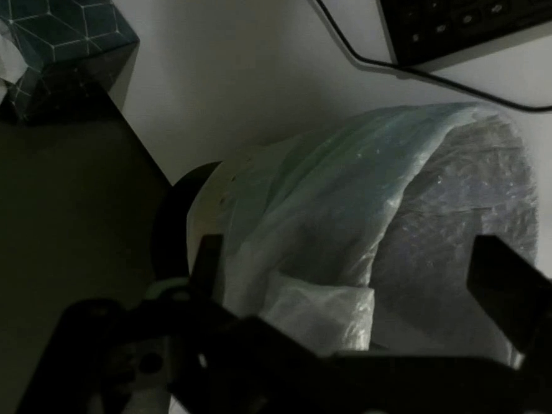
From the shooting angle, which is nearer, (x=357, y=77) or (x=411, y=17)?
(x=411, y=17)

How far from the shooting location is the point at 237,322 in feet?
0.316

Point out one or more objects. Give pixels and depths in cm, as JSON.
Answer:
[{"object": "keyboard", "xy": [485, 17], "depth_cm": 33.3}, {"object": "bin", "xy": [317, 209], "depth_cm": 25.2}]

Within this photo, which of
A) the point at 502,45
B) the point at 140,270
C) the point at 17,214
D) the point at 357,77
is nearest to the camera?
the point at 502,45

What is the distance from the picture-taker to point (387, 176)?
237 millimetres

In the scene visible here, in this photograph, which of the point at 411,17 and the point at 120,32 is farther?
the point at 120,32

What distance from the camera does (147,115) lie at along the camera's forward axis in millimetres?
607

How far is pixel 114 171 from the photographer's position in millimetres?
607

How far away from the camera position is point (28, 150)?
0.541 m

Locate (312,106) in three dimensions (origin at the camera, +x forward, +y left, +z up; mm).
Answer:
(466, -37, 102)

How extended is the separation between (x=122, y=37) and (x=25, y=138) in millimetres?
170

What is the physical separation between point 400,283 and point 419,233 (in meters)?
0.071

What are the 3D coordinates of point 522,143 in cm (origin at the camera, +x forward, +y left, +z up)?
(34.7, -18.3, 4.8)

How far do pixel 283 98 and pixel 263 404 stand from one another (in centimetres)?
42.4

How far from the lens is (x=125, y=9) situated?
1.778 ft

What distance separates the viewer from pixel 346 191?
24.6 cm

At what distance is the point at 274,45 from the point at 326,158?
22.8 cm

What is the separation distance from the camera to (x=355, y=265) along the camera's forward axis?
22.4cm
